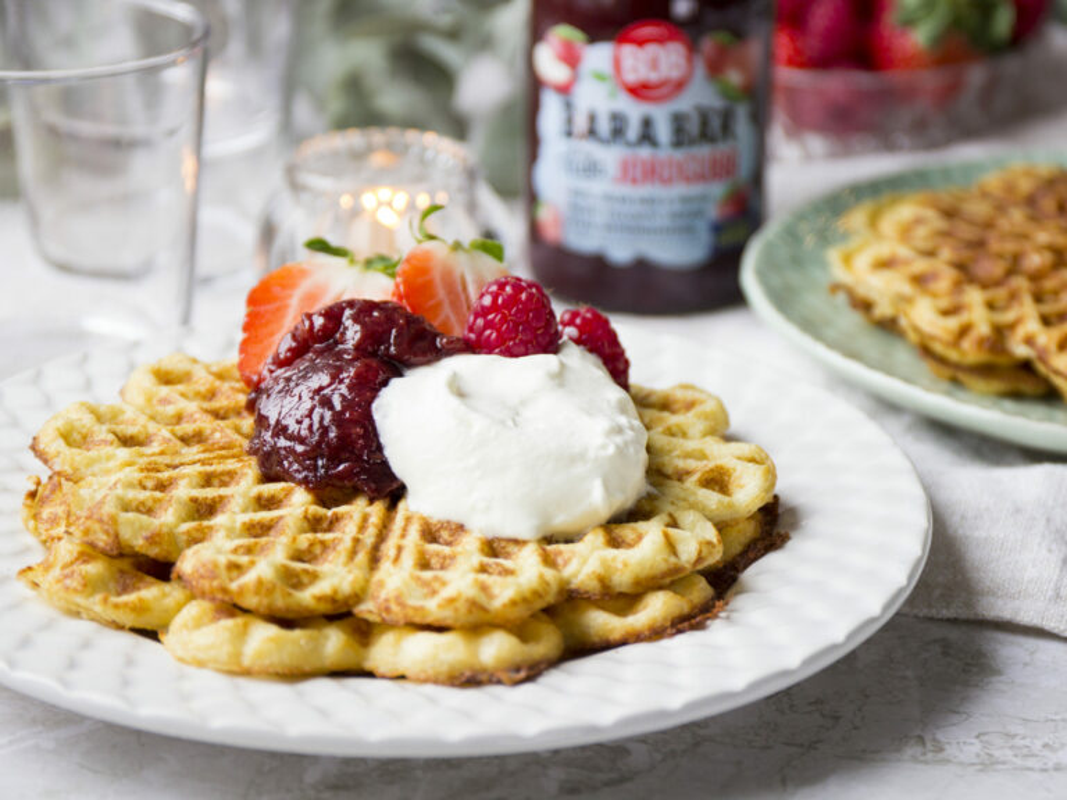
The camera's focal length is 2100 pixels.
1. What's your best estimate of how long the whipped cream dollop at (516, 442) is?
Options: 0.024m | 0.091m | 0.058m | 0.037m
0.058m
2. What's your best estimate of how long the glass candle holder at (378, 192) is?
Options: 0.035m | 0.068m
0.068m
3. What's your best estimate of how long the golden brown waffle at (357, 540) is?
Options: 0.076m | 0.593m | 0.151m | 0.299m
0.151m
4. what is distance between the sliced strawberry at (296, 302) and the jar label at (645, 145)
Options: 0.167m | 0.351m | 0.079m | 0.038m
0.167m
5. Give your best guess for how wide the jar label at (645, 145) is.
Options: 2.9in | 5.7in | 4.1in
2.9in
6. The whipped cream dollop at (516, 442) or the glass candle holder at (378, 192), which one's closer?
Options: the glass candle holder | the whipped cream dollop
the whipped cream dollop
